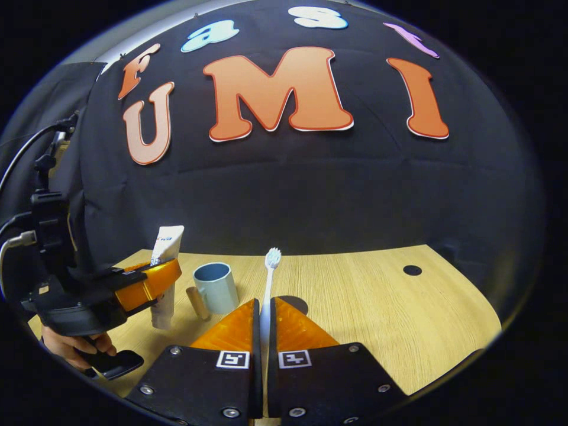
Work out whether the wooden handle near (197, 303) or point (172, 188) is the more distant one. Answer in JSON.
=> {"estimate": "point (172, 188)"}
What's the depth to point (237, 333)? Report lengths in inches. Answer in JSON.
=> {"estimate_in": 3.4}
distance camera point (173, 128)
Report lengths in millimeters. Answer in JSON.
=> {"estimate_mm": 447}
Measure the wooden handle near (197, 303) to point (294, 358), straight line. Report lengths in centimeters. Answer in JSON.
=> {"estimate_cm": 29.4}
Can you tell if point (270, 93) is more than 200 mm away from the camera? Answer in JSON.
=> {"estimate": true}
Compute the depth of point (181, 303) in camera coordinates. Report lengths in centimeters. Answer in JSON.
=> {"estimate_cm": 34.1}
